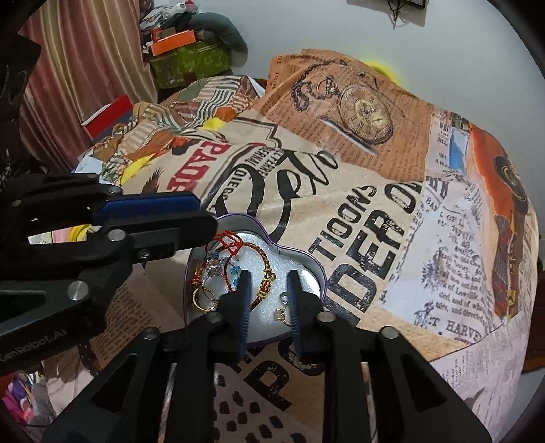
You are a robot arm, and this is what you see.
Operator: Which one is closer up, the surface at column 221, row 401 or the surface at column 121, row 316?
Robot: The surface at column 221, row 401.
Operator: Is the camera closer to the surface at column 320, row 377 than to the surface at column 393, row 189?
Robot: Yes.
Operator: distance from camera to the surface at column 239, row 298, in centimeters?
Robot: 9.2 centimeters.
Operator: From this vantage point, how far off is the surface at column 185, row 163, in centimeters?
Robot: 22.2 centimeters.
Operator: Report the depth value at the surface at column 262, row 239. I need it in centimeters.
Robot: 15.8 centimeters.
Operator: Checking: how far is the surface at column 221, row 401 from the surface at column 121, row 316, in centimeters?
Robot: 10.9 centimeters.
Operator: How far off is the surface at column 320, row 377 from the surface at column 239, row 298, in centimeters?
Robot: 9.2 centimeters.
